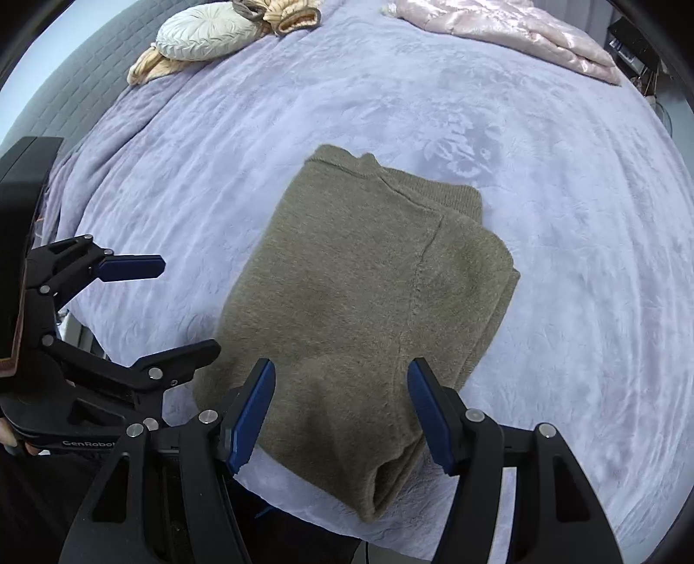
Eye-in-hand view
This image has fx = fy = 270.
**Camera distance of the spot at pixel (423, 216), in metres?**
From the lens, the spot at pixel (423, 216) is about 0.21 metres away.

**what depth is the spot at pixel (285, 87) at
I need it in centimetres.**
Measured from the camera, the spot at pixel (285, 87) is 36 centimetres away.

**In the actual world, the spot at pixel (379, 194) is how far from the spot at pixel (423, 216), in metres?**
A string stretched from the spot at pixel (379, 194) to the spot at pixel (423, 216) would measure 0.05 metres.

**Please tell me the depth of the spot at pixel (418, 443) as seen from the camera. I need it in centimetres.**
From where the picture was taken, the spot at pixel (418, 443) is about 16 centimetres away.

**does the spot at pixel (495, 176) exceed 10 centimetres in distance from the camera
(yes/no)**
Yes.

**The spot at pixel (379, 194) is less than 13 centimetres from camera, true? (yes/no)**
No.

